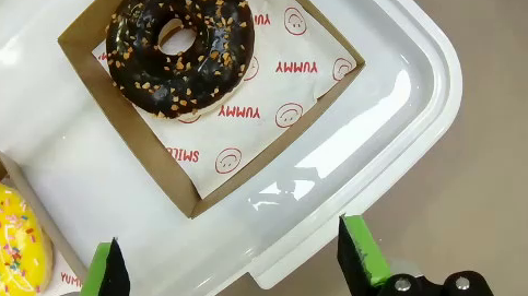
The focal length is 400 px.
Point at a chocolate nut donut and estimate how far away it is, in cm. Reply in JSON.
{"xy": [177, 84], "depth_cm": 21.7}
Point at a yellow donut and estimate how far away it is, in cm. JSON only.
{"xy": [4, 269], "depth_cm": 21.8}
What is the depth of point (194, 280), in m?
0.230
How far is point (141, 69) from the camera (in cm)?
22.6
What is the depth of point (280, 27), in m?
0.241
